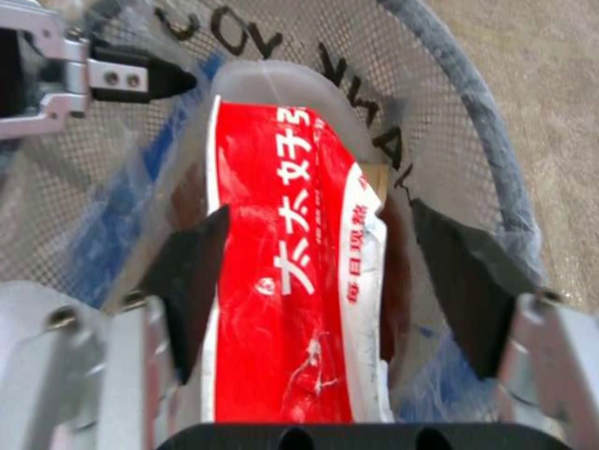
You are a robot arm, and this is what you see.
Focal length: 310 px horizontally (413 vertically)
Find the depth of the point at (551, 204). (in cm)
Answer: Depth: 54.1 cm.
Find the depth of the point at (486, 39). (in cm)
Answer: Depth: 71.8 cm.
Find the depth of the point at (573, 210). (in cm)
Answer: Depth: 53.8 cm.
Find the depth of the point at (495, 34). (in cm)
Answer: Depth: 72.7 cm.
